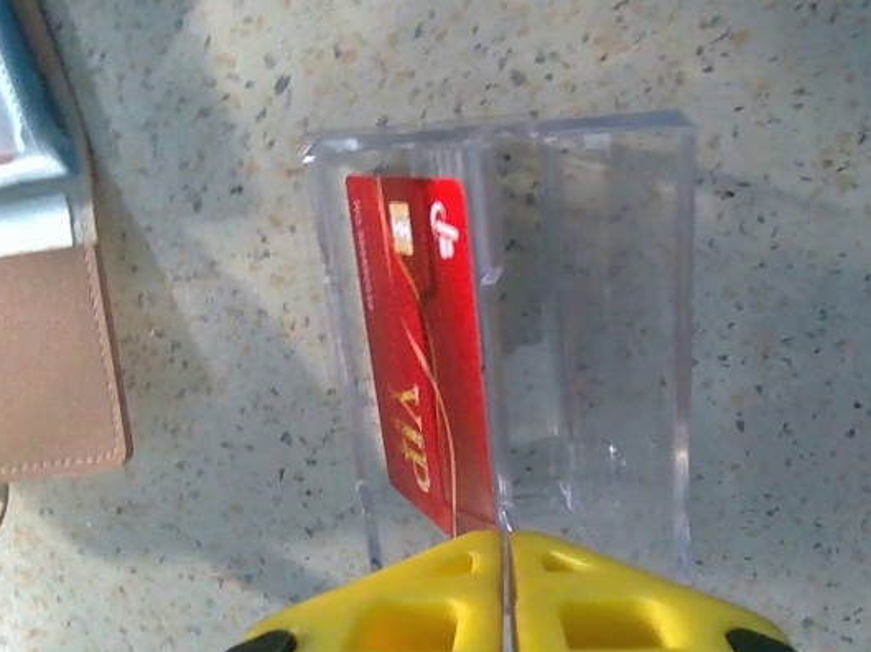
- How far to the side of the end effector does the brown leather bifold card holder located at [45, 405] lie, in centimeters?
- 11.8 centimeters left.
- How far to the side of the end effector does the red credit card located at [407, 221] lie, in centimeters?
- 2.0 centimeters left.
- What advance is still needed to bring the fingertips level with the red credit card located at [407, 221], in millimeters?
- About 61 millimeters.
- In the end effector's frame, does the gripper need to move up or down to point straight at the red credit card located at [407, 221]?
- Up.
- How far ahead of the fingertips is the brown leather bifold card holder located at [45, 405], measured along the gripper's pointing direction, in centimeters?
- About 7.0 centimeters.
